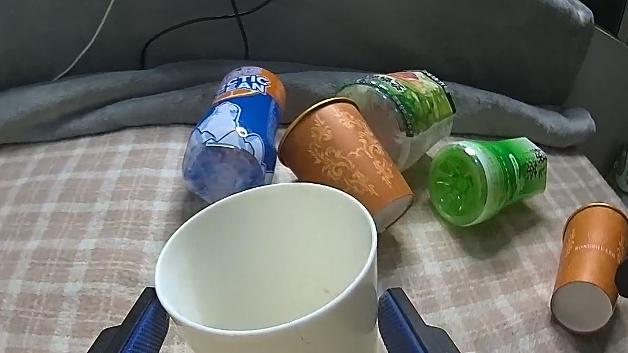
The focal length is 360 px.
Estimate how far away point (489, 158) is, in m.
0.23
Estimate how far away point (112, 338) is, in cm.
8.5
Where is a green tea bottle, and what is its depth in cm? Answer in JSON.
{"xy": [489, 179], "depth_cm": 22.1}
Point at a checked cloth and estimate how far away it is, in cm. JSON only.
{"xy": [21, 231], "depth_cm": 22.6}
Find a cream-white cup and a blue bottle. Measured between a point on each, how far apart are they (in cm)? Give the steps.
Cream-white cup: at (281, 307), depth: about 15.4 cm
Blue bottle: at (235, 136), depth: about 22.5 cm
Gap in the image plane: about 9.3 cm
Depth gap = 22.5 - 15.4 = 7.1 cm
Total distance = sqrt(gap in the image plane^2 + depth gap^2) = sqrt(9.3^2 + 7.1^2) = 11.7 cm
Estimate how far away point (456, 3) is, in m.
0.31
